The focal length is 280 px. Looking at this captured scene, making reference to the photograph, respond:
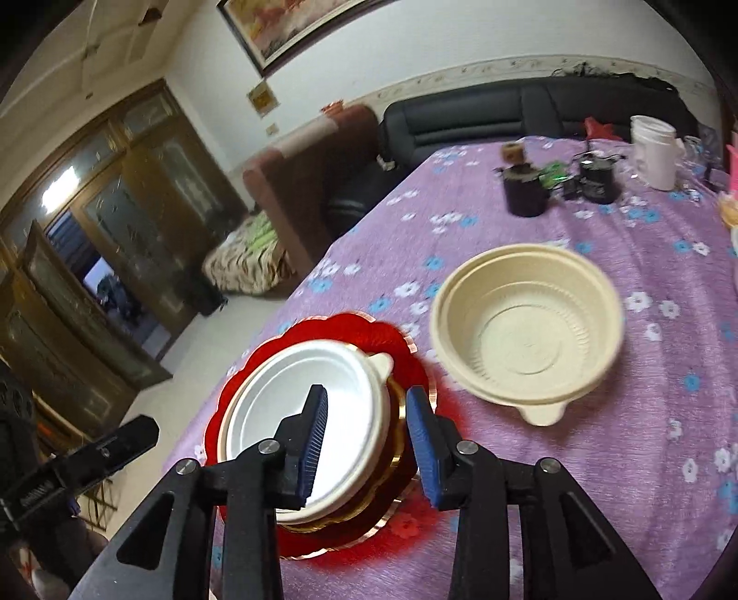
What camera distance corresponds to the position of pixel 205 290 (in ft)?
8.041

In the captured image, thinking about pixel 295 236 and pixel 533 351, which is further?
pixel 295 236

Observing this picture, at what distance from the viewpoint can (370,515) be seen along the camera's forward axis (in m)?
0.130

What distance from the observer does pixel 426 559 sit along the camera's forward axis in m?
0.123

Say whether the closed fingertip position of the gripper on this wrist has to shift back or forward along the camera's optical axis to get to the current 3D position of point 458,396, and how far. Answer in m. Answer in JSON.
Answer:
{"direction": "forward", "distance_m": 0.068}

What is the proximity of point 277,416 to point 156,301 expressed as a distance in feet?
9.807

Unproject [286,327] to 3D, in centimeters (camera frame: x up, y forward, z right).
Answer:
(-1.0, 33.7, -9.4)

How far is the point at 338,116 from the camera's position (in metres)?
1.324

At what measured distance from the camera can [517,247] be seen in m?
0.218

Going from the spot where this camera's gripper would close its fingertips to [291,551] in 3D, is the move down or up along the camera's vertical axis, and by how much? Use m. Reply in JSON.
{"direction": "down", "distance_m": 0.103}

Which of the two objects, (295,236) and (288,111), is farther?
(288,111)

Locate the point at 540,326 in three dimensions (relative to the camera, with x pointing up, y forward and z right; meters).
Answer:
(-0.006, 0.201, 0.146)

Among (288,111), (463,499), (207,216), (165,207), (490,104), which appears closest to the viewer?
(463,499)

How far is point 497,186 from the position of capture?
1.242ft

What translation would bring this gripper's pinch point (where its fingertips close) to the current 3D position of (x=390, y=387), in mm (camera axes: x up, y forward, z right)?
(-7, 46, 16)

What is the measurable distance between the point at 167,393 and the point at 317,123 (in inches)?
91.11

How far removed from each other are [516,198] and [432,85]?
1511 mm

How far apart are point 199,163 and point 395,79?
234.0cm

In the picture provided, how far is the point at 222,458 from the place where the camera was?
18.3cm

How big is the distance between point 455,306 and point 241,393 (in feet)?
0.632

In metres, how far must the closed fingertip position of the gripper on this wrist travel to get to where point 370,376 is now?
0.049

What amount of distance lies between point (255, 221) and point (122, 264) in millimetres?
1492

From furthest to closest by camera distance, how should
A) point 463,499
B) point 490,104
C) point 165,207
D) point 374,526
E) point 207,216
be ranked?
point 207,216
point 165,207
point 490,104
point 374,526
point 463,499

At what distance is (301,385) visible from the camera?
222 millimetres

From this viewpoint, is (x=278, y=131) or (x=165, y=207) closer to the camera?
(x=278, y=131)

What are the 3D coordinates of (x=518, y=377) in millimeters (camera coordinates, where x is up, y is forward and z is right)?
(-43, 184, 114)

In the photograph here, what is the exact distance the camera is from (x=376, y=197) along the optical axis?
1.275 m
